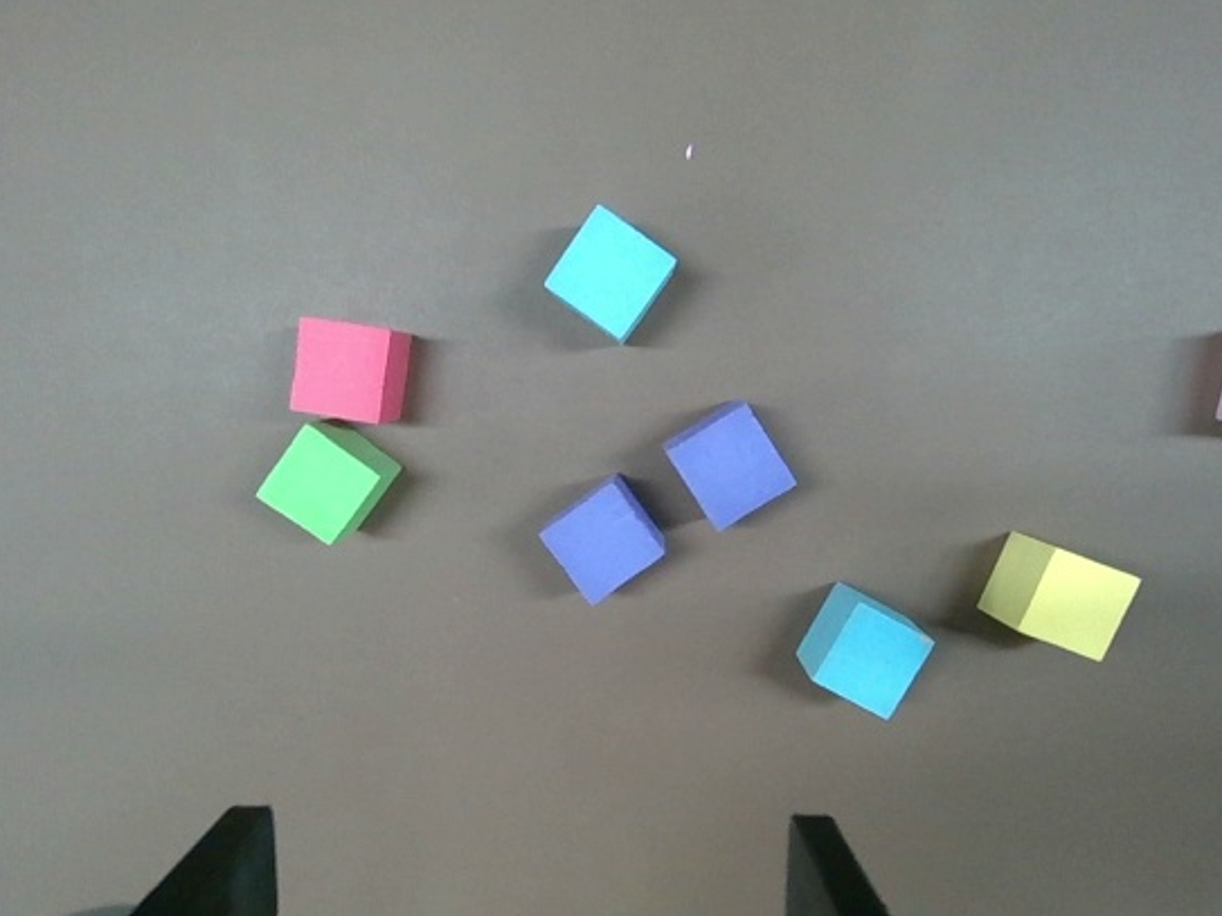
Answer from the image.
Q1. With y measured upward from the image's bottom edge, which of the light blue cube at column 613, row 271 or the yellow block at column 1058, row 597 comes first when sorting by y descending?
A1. The light blue cube.

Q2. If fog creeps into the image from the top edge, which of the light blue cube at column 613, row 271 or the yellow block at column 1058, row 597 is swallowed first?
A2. The light blue cube.

